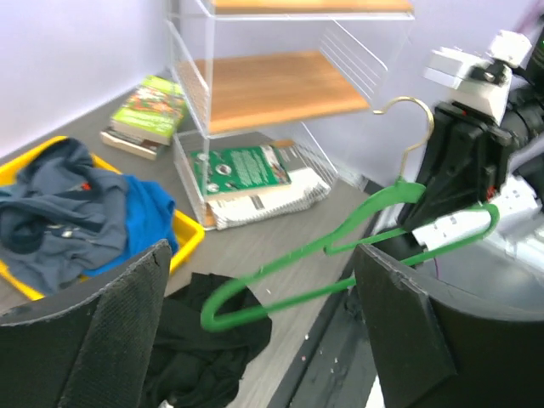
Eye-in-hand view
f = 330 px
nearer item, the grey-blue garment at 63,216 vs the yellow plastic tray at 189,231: grey-blue garment
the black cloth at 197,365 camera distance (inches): 18.2
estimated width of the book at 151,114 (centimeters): 13.8
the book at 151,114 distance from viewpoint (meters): 0.763
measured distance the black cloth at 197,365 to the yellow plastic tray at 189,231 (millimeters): 227
